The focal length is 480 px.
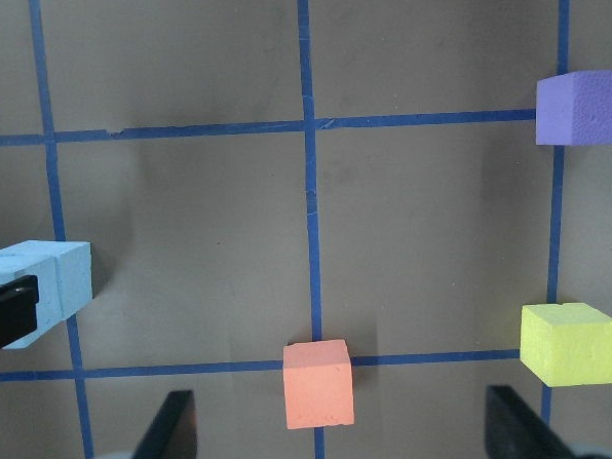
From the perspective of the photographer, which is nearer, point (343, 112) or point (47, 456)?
point (343, 112)

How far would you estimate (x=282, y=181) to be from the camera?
0.454 meters

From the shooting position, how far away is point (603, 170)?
0.457m

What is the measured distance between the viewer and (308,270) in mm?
469

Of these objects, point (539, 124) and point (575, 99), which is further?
point (539, 124)

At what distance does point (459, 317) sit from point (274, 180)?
0.753 feet

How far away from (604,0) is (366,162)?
0.258 metres

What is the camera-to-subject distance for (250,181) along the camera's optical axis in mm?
453

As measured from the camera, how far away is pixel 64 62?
433 mm

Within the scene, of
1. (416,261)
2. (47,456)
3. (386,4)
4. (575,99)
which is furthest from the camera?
(47,456)

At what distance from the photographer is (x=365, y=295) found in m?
0.475

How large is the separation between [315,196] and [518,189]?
194mm

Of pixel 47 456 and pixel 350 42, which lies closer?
pixel 350 42

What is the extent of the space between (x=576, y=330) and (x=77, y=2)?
530mm

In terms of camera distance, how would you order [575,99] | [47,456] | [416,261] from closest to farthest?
[575,99] < [416,261] < [47,456]

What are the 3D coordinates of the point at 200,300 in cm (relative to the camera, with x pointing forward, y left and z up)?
(47.3, 10.4, -7.0)

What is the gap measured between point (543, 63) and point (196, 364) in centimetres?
44.1

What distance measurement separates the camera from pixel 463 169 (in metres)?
0.454

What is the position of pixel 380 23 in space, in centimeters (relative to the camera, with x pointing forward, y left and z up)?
(43.0, -6.7, 18.6)

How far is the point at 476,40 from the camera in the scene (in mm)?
434

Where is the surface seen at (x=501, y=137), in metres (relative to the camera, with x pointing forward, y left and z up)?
(0.450, -0.184, 0.087)

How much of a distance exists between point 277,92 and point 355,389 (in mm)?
305

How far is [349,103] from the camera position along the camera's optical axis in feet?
1.451
